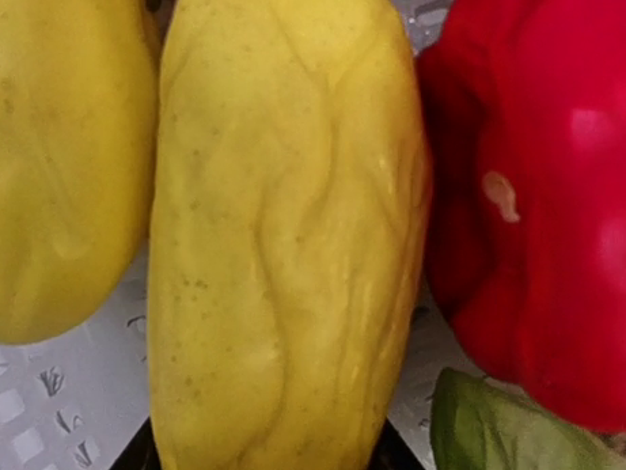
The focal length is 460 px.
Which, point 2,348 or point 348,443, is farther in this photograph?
point 2,348

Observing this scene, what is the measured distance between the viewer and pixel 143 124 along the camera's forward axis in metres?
0.07

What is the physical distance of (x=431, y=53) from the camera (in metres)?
0.07

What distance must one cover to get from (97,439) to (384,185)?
0.342ft

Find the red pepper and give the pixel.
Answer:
[583, 151]

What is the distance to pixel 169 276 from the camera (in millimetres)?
61

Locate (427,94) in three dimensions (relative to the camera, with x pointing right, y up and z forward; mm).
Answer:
(19, 22, 71)

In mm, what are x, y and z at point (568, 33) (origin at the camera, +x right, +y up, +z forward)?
(29, 21, 42)

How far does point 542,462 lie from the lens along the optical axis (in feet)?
0.19

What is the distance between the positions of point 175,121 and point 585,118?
50mm

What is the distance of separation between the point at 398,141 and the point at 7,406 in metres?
0.10

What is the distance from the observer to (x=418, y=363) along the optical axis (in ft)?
0.36

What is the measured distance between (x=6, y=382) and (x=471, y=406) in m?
0.10

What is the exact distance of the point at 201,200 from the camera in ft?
0.19

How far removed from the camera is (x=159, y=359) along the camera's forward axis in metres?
0.07

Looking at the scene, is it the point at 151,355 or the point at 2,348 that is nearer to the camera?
the point at 151,355

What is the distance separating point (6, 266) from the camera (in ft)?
0.21
